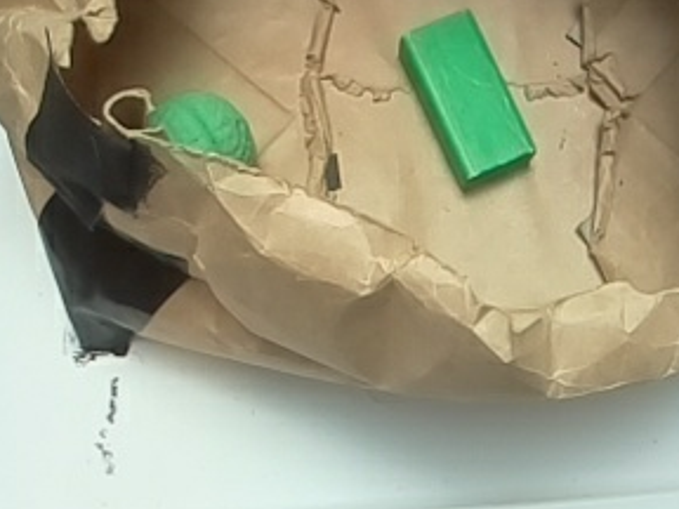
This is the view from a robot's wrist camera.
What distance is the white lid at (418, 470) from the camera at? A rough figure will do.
~28 centimetres

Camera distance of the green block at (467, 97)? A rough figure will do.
~30 centimetres

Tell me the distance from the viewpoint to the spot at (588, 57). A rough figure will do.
~31 centimetres

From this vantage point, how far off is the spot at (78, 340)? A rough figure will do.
~30 centimetres

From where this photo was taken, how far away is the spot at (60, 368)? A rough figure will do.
~30 centimetres

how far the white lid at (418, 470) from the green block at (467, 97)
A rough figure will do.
~14 centimetres

